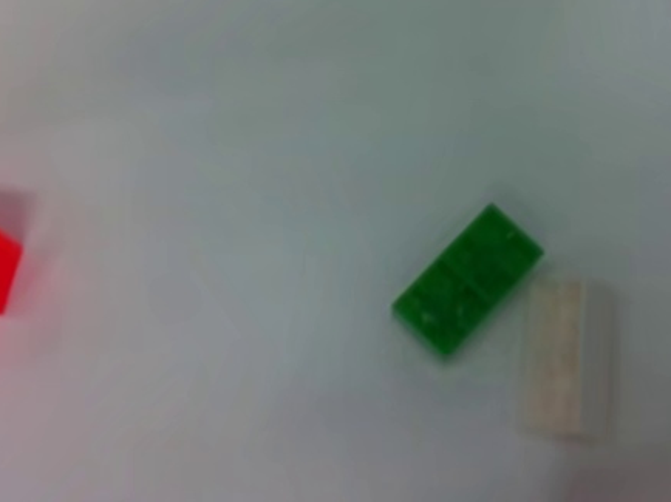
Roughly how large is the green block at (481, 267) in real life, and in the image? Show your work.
Actual span ~ 3.2 cm
Endpoints: (417, 334), (519, 228)
Span in the image = sqrt((519 - 417)**2 + (334 - 228)**2) = 147 px
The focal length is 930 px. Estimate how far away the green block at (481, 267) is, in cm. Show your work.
Distance from the camera = focal length * actual span / span in the image = 930 * 3.2 / 147 = 20.2 cm
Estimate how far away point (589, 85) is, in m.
0.225
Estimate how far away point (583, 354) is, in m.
0.197
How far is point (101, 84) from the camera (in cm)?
21.8
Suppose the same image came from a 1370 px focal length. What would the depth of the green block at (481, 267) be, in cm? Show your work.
Distance from the camera = focal length * actual span / span in the image = 1370 * 3.2 / 147 = 29.8 cm
